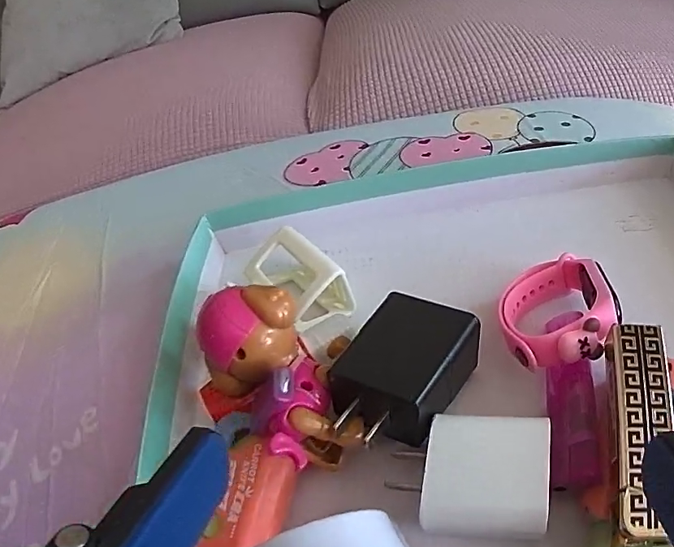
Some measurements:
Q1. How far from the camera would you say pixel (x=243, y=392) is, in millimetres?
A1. Close to 194 millimetres.

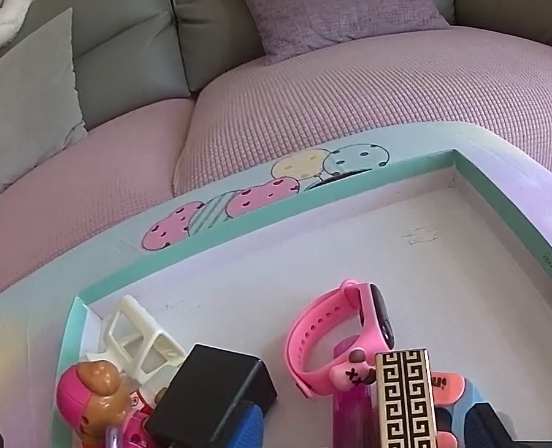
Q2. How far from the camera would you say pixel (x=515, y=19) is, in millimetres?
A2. Close to 653 millimetres.

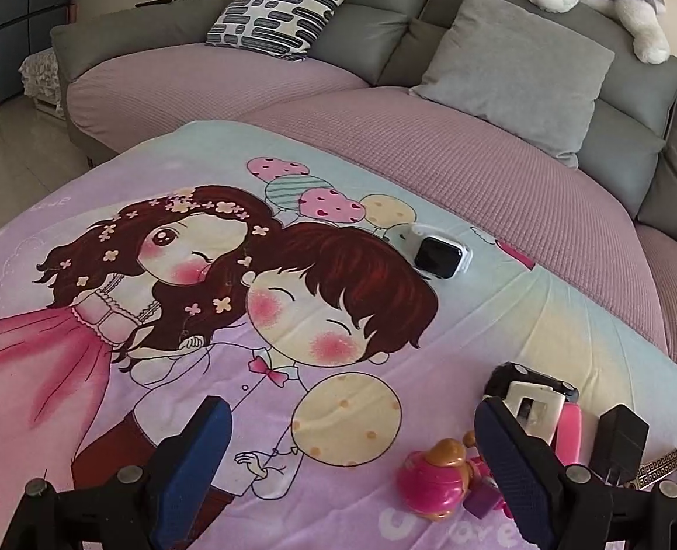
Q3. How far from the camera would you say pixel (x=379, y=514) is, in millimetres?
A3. Close to 162 millimetres.

